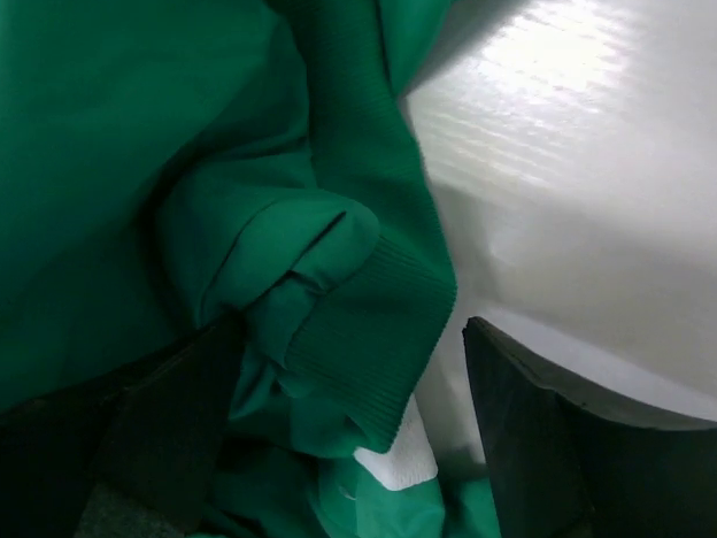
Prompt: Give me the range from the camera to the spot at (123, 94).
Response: approx. 0.102 m

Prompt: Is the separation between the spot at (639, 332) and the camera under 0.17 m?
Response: yes

